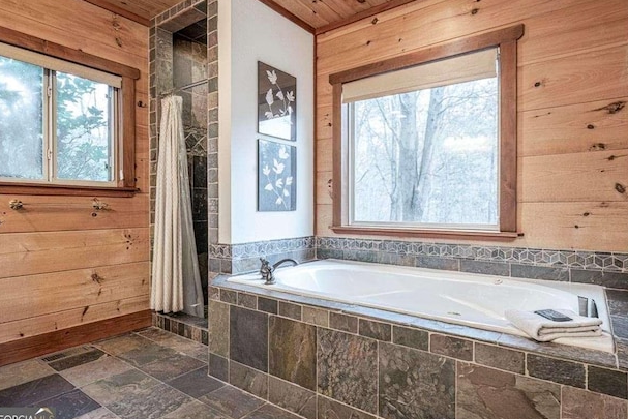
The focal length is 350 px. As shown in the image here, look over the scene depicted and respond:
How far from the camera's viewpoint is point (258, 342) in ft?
6.05

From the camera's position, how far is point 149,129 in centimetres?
288

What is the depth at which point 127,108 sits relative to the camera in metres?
2.73

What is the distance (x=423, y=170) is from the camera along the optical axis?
8.21 ft

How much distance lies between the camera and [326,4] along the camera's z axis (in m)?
2.53

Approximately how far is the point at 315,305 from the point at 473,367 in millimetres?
699

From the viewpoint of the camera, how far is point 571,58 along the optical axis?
1.87 meters

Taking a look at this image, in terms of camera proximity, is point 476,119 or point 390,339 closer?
point 390,339

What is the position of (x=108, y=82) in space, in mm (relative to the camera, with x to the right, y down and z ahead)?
(-1525, -944, 2625)

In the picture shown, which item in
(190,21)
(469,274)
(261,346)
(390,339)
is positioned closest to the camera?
(390,339)

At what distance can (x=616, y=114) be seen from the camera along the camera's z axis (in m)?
1.76

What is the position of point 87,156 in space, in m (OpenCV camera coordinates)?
(-1.64, -0.38, 2.56)

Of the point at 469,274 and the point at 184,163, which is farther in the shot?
the point at 184,163

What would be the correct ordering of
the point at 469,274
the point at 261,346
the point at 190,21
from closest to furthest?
the point at 261,346 < the point at 469,274 < the point at 190,21

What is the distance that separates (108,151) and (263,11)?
155cm

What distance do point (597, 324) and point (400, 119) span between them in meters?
1.83

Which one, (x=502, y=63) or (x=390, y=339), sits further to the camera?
(x=502, y=63)

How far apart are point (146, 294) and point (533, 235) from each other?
2833mm

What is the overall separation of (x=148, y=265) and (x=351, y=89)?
2158mm

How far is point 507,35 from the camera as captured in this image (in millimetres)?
2045

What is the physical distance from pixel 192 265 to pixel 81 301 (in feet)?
2.54

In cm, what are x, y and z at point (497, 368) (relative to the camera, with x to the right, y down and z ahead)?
(60, 52, 114)

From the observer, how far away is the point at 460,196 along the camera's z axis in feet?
7.66
